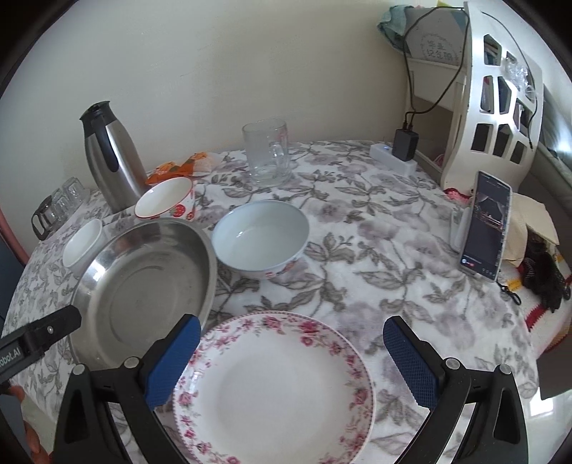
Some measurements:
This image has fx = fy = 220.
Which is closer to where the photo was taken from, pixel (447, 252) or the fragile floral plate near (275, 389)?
fragile floral plate near (275, 389)
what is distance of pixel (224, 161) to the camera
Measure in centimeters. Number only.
49.2
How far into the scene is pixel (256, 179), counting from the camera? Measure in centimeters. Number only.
39.7
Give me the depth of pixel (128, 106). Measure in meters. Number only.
0.395
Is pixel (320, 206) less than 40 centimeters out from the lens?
yes
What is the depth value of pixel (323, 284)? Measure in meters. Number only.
0.254
